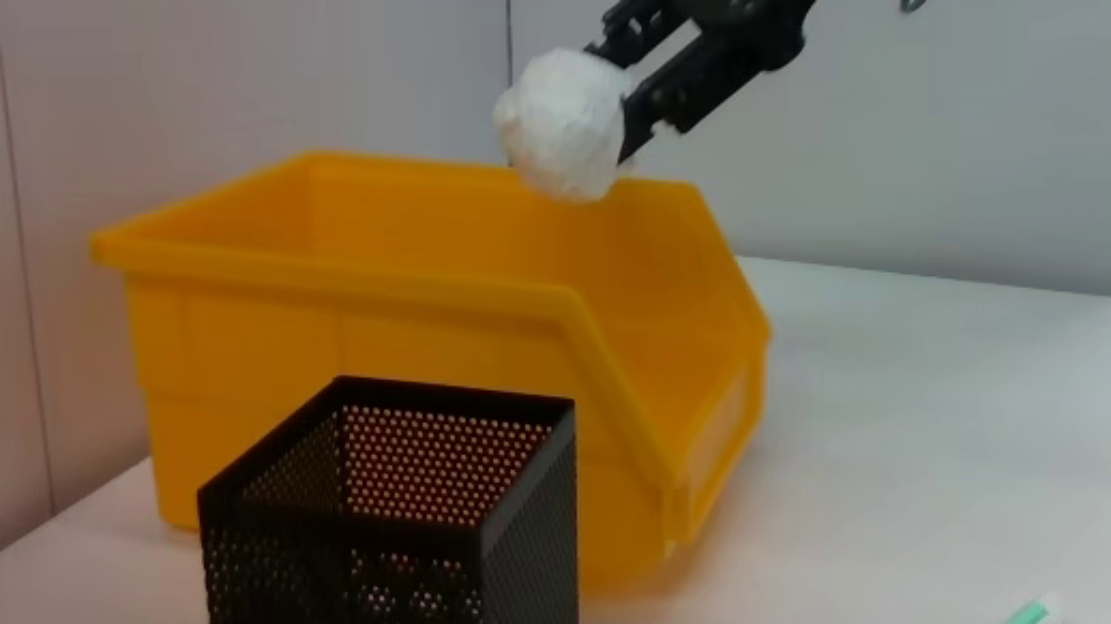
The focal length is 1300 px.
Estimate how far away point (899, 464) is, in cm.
55.4
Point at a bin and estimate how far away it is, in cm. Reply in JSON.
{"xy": [303, 275], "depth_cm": 43.5}
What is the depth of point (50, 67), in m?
0.499
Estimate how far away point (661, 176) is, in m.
0.839
